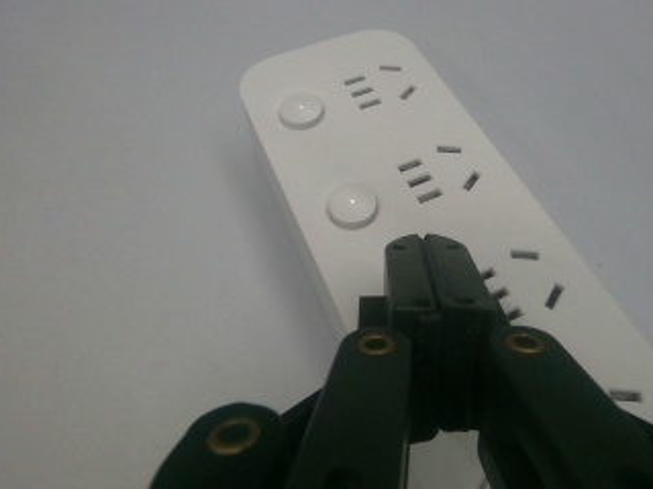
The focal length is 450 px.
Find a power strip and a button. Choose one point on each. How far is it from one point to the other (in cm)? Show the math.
Power strip: at (390, 170), depth ≈ 13.5 cm
Button: at (354, 204), depth ≈ 12.7 cm
Difference across the image ≈ 1.6 cm
Depth difference = 13.5 - 12.7 = 0.8 cm
Distance = √(difference across the image² + depth difference²) = √(1.6² + 0.8²) = 1.8 cm
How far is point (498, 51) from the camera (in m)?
0.210
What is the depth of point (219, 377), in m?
0.136
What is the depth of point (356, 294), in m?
0.114
